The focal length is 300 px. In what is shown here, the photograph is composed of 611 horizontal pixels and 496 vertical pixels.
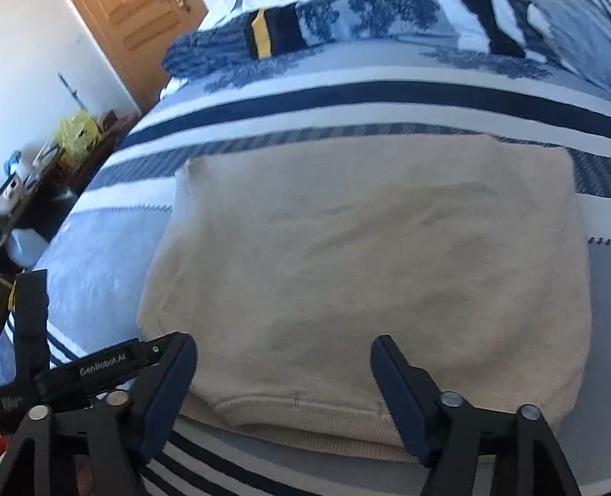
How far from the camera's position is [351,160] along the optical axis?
1.060ft

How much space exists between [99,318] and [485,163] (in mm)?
491

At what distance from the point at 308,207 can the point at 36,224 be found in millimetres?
1514

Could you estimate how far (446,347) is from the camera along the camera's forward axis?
18.0 cm

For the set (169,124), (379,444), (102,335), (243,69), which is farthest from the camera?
(243,69)

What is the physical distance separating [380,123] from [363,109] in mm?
52

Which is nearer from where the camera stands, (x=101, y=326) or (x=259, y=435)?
(x=259, y=435)

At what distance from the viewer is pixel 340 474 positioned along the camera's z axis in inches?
6.41

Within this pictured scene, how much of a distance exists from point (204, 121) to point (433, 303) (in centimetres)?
58.0

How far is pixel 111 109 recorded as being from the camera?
1805 millimetres

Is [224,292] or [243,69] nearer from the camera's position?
[224,292]

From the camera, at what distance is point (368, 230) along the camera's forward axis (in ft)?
0.862

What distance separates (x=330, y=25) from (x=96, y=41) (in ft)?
7.000

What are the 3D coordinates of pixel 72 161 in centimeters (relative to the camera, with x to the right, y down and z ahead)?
(-121.0, -47.6, 115.8)

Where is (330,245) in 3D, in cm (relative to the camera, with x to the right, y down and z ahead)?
(2.2, -0.2, 26.4)

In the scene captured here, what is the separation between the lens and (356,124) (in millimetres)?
403

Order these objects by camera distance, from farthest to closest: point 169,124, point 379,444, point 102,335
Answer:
point 169,124 → point 102,335 → point 379,444

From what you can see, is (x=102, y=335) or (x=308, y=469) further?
(x=102, y=335)

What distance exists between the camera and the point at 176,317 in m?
0.255

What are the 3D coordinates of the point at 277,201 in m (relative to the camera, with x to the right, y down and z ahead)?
(-0.030, -0.050, 0.316)

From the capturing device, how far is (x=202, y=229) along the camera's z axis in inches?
12.55

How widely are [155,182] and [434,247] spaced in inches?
17.97

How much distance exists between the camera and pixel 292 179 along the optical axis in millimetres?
329
